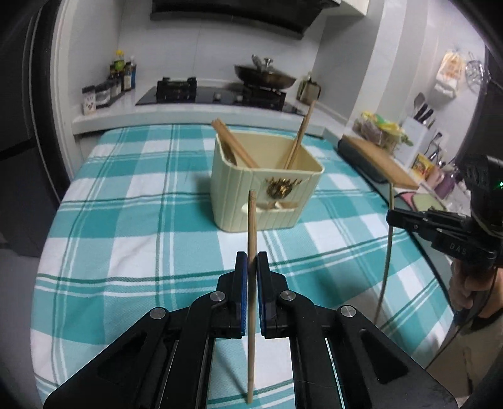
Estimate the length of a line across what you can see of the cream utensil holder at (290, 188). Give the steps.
Real span ≈ 17.8 cm
Opposite edges: (267, 133), (267, 229)
Apparent span = 229 - 133 = 96 px
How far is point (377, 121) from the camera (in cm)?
74.9
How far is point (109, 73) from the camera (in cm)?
60.3
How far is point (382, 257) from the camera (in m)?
0.345
